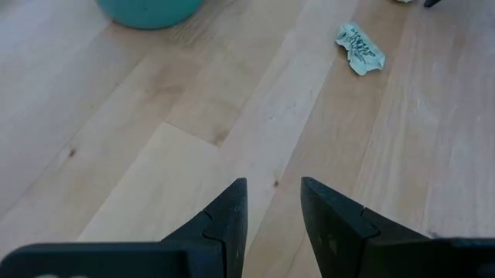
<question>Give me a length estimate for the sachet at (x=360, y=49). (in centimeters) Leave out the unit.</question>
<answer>5.1</answer>
